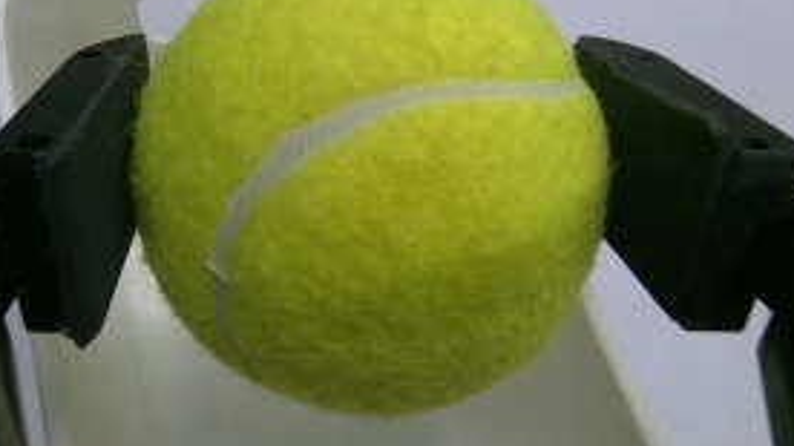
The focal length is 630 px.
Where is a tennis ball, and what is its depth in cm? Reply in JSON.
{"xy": [372, 139], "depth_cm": 7.4}
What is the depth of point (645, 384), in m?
0.200
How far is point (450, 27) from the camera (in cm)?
8.0
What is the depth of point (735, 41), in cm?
26.5
